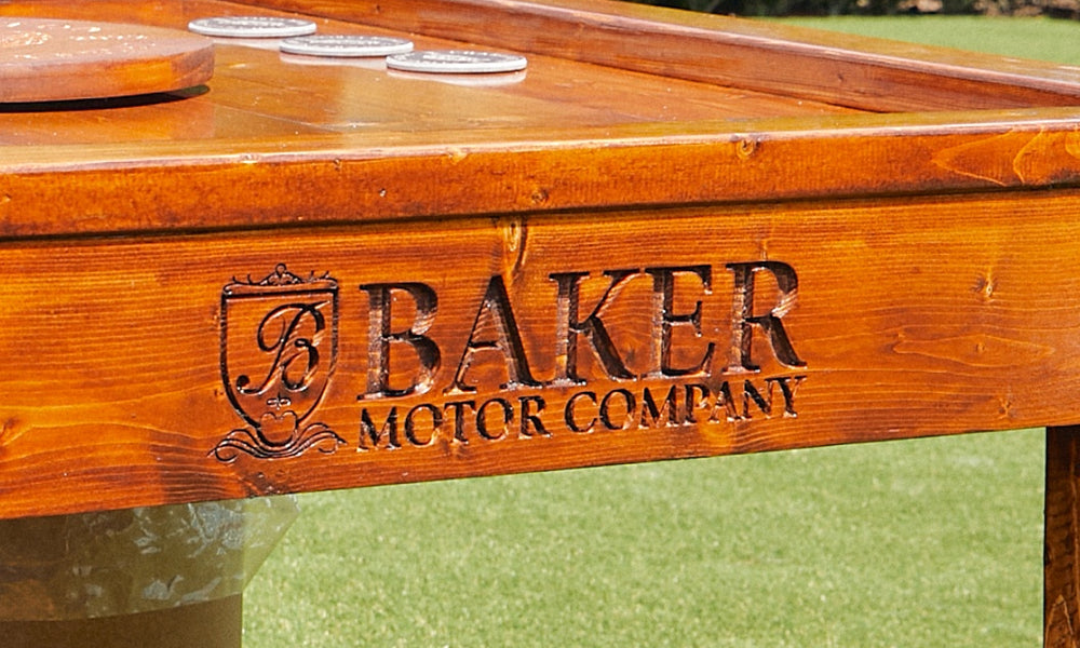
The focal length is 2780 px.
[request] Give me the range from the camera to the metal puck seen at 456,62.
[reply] About 177.3 centimeters
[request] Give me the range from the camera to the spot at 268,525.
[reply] About 189.9 centimeters
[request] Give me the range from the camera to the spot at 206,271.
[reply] About 135.0 centimeters
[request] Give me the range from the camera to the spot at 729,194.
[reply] About 141.9 centimeters
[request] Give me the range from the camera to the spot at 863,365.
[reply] About 147.7 centimeters
